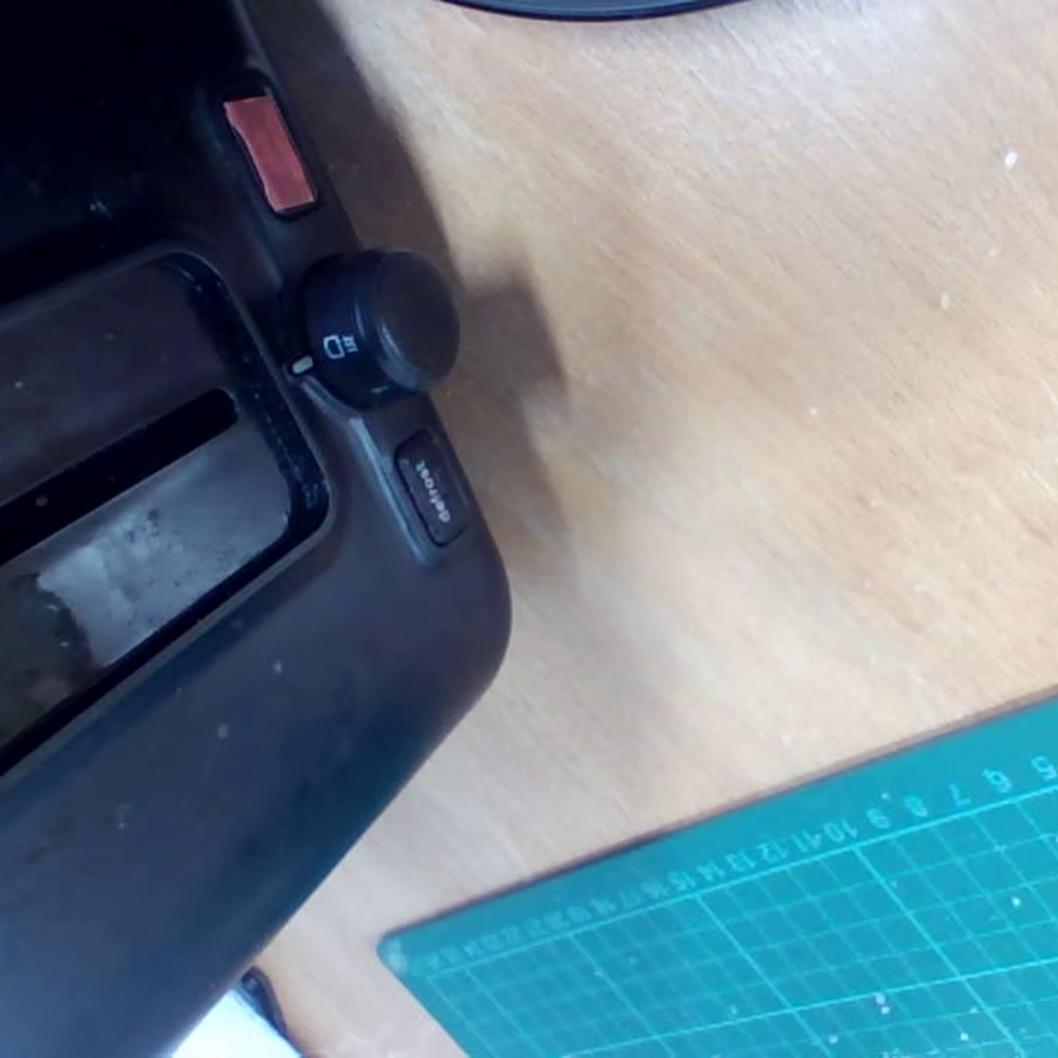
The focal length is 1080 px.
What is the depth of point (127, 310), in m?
0.264
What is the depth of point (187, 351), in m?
0.276
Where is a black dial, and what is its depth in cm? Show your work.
Position in the image: (376, 296)
Endpoints: (367, 407), (389, 249)
Size in the image = sqrt((389 - 367)^2 + (407 - 249)^2) = 160 px
Real size: about 4.4 cm
Depth = focal length * real size / size in the image = 1080 * 4.4 / 160 = 29.7 cm
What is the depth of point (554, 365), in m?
0.368
